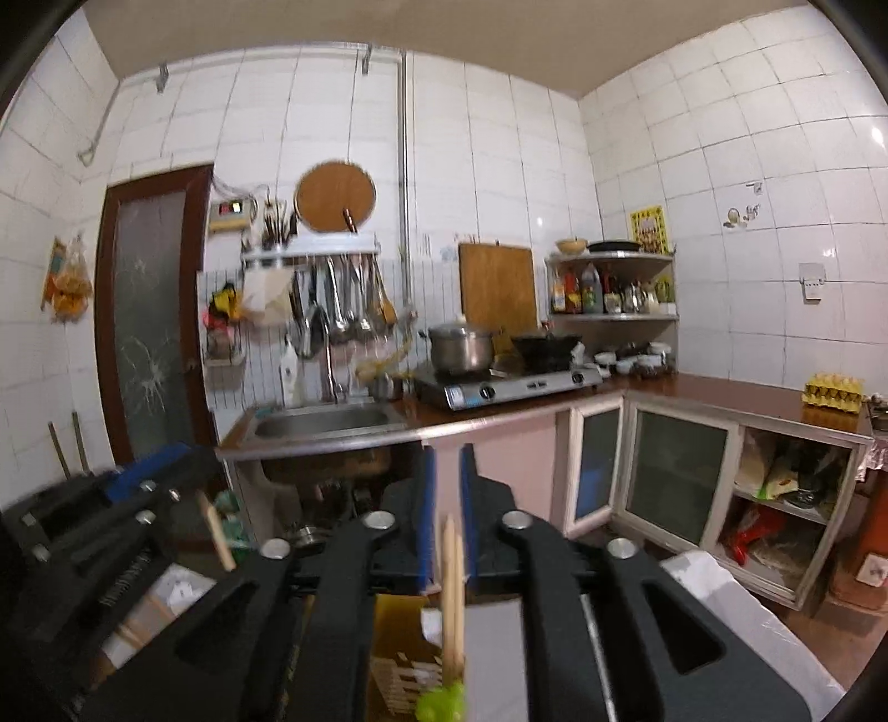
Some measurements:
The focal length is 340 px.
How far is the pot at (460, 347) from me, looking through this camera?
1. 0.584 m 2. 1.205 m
2
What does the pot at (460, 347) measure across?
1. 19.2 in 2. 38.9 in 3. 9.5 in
3
